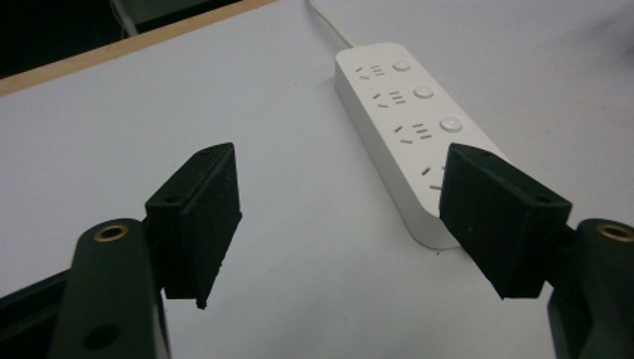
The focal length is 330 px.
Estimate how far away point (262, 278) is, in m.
0.192
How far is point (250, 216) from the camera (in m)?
0.224
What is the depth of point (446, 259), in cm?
19.2
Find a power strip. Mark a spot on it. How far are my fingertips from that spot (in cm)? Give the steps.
Where the fingertips would meet: at (331, 165), depth ≈ 10.8 cm
Power strip: at (410, 120), depth ≈ 23.4 cm
Forward = object depth − fingertip depth = 23.4 − 10.8 = 12.6 cm
Right of the fingertips ≈ 6.2 cm
Down from the fingertips ≈ -3.8 cm
Straight-line distance = √(forward² + right² + down²) = √(12.6² + 6.2² + (-3.8)²) = 14.5 cm
